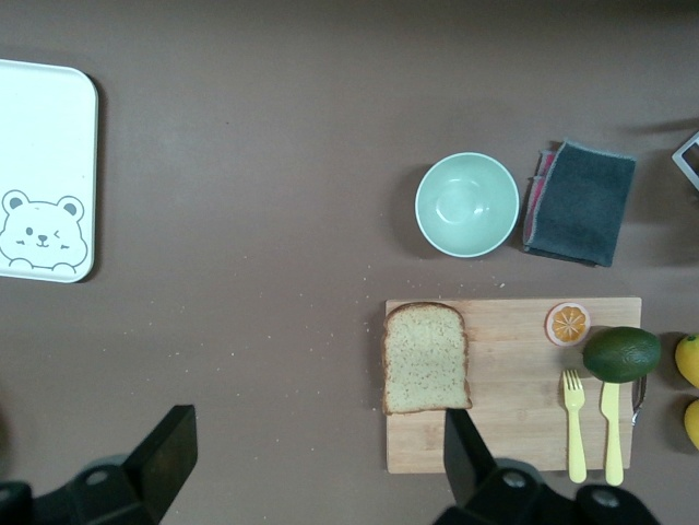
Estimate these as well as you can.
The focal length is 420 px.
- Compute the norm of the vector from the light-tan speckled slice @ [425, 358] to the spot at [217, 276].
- 28.7 cm
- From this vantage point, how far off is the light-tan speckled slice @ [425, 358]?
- 53.1 cm
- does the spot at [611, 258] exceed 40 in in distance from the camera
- no
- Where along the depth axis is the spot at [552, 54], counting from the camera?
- 51.6 cm
